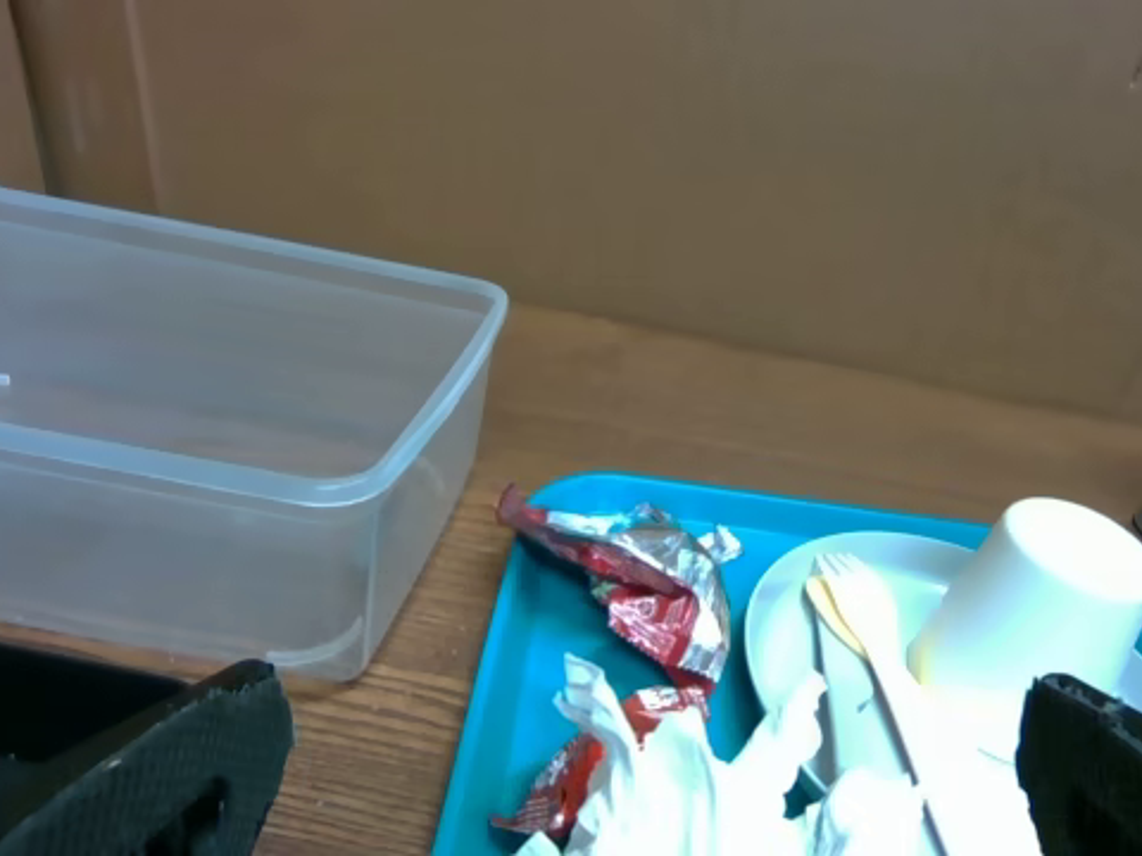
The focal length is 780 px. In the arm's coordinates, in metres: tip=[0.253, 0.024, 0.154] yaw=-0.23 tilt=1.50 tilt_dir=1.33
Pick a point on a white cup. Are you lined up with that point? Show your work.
White cup: at (1048, 602)
Going straight down, the gripper lands: below the picture
Error right in the picture ≈ 0.158 m
Error up in the picture ≈ 0.143 m
Picture right, in the arm's axes = (cos(yaw), sin(yaw)) = (cos(-0.23), sin(-0.23)) = (0.974, -0.228)
Picture up, in the arm's axes = (-sin(yaw), cos(yaw)) = (0.228, 0.974)
Move = error right * picture right + error up * picture up = 0.158 * (0.974, -0.228) + 0.143 * (0.228, 0.974) = (0.186, 0.103) m
New position = tip + move = (0.253, 0.024) + (0.186, 0.103) = (0.439, 0.127) m
Length of the move = sqrt(0.186^2 + 0.103^2) = 0.213 m
Lined up (within 0.02 m)? 0.213 >= 0.02, so no
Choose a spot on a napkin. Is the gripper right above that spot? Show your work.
Napkin: at (672, 800)
Going straight down, the gripper lands: below the picture
Error right in the picture ≈ 0.025 m
Error up in the picture ≈ 0.064 m
Picture right, in the arm's axes = (cos(yaw), sin(yaw)) = (cos(-0.23), sin(-0.23)) = (0.974, -0.228)
Picture up, in the arm's axes = (-sin(yaw), cos(yaw)) = (0.228, 0.974)
Move = error right * picture right + error up * picture up = 0.025 * (0.974, -0.228) + 0.064 * (0.228, 0.974) = (0.039, 0.057) m
New position = tip + move = (0.253, 0.024) + (0.039, 0.057) = (0.292, 0.081) m
Length of the move = sqrt(0.039^2 + 0.057^2) = 0.069 m
Lined up (within 0.02 m)? 0.069 >= 0.02, so no
